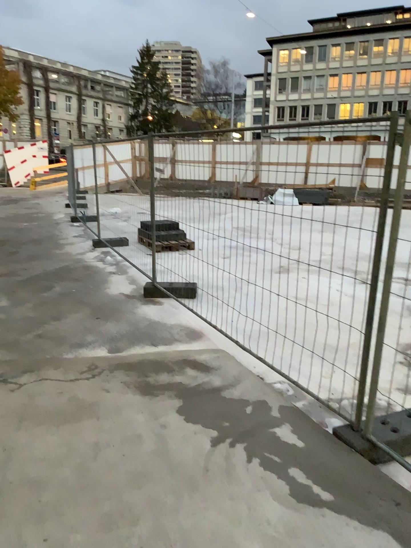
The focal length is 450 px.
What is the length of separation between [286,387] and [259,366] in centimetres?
36

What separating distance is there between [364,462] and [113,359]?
7.14 feet

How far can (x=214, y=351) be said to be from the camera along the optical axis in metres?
4.08

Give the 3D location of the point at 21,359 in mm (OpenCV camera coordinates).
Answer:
(-1563, 782, 3877)

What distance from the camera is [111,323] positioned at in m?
4.75

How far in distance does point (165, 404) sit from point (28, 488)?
108cm

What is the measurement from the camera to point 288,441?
106 inches

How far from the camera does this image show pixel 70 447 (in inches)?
103

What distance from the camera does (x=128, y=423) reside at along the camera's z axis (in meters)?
2.88

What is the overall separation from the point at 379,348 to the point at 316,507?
914 mm

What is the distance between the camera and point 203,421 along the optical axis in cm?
293

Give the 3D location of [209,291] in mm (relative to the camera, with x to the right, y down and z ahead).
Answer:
(50, 226, 4438)

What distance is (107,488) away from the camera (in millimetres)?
2270

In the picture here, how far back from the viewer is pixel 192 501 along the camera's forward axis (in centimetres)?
219

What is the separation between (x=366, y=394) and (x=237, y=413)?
854mm

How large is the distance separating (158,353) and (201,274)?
963 millimetres

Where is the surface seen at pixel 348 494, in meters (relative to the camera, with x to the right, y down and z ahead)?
(0.71, 1.11, 2.23)

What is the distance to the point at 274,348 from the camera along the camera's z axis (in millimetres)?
3568
